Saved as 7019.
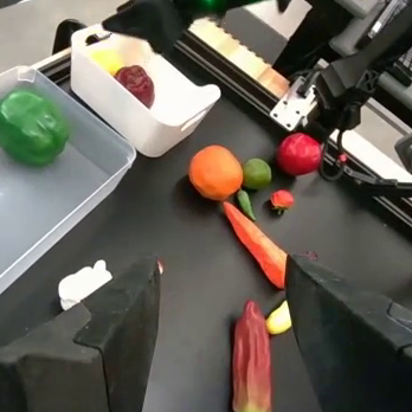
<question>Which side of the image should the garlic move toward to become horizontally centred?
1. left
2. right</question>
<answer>2</answer>
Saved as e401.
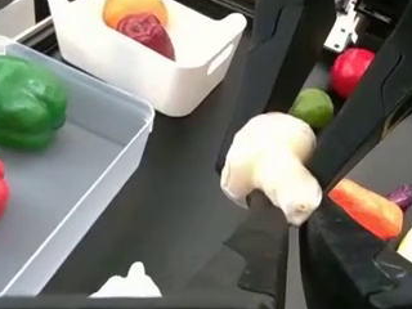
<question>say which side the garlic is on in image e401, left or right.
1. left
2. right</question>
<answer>2</answer>
